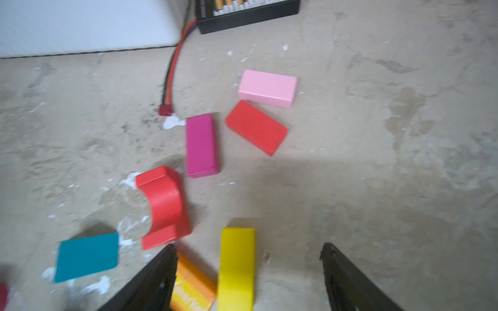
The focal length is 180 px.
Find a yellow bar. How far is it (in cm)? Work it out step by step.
Location: (236, 266)
Opposite edges: (219, 269), (254, 270)
Span in pixels = √((254 − 219)² + (270 − 269)²) = 35 px
True span ≈ 2.9 cm
Distance from the camera = focal length × true span / span in pixels = 180 × 2.9 / 35 = 14.9 cm
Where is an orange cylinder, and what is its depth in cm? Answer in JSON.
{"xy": [192, 289], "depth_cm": 14.1}
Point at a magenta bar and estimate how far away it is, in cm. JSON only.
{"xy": [201, 145], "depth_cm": 17.7}
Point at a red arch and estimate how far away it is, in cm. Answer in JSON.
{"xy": [164, 207], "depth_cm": 16.7}
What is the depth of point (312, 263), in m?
0.150
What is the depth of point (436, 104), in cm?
18.2
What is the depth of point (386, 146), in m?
0.174
